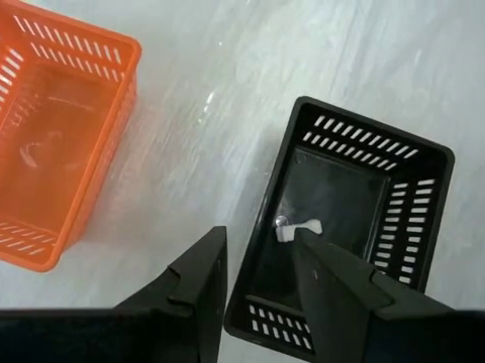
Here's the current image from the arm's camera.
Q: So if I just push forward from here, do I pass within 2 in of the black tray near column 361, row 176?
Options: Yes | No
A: No
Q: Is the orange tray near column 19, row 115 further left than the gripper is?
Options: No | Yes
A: Yes
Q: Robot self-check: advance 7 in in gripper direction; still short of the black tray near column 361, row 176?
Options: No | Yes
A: No
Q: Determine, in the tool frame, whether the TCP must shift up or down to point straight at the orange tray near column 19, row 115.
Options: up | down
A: up
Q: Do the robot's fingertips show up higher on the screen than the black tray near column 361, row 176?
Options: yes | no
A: no
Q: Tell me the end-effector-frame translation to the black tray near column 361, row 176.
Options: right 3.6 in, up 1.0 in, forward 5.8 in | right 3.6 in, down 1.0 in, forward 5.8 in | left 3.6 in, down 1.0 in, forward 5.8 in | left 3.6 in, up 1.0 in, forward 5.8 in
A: right 3.6 in, down 1.0 in, forward 5.8 in
